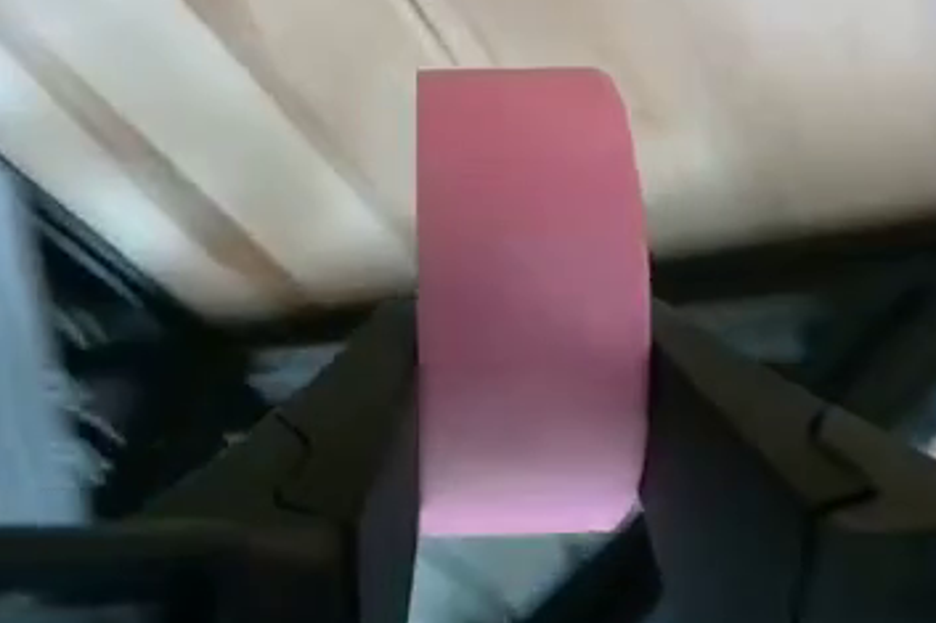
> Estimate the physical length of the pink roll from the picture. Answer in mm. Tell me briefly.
Best guess, 54 mm.
